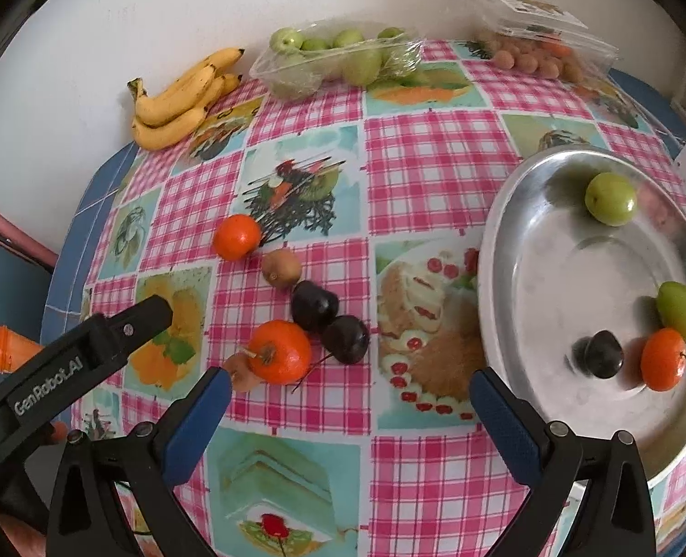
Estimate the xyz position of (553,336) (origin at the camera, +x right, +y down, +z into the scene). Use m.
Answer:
(0.124, 0.033, 0.129)

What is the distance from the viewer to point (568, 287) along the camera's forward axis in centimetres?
13.5

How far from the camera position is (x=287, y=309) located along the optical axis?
0.183m

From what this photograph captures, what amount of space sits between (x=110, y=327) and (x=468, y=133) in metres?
0.265

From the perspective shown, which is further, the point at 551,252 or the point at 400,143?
the point at 400,143

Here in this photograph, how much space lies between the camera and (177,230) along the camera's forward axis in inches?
9.77

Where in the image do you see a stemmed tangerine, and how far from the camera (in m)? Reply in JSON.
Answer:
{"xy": [278, 350], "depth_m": 0.140}

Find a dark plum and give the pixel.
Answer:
(602, 355)

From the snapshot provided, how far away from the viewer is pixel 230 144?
0.886ft

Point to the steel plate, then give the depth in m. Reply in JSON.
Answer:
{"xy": [524, 267], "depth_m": 0.147}

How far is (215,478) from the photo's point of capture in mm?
149

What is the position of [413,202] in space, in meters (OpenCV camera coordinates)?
(0.048, -0.053, 0.185)

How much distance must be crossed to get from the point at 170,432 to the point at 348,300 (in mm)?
128

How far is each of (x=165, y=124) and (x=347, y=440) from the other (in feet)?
1.477

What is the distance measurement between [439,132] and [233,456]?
29.2cm

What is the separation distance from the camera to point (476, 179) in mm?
178

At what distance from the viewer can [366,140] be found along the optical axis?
0.217 metres

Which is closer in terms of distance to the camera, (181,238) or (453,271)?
(453,271)

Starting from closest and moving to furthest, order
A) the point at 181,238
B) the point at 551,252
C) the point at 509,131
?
the point at 551,252, the point at 509,131, the point at 181,238

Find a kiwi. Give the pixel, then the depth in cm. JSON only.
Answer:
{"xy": [281, 268], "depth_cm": 16.8}

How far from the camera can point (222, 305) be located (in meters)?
0.198
